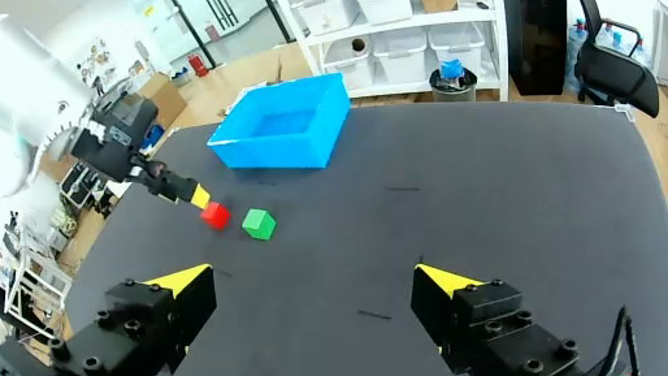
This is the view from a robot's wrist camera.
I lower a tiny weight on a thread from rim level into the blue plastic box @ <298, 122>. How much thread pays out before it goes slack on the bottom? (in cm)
6.9
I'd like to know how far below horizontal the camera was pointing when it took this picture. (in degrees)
46
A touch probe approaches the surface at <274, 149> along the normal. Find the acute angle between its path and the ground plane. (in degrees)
1
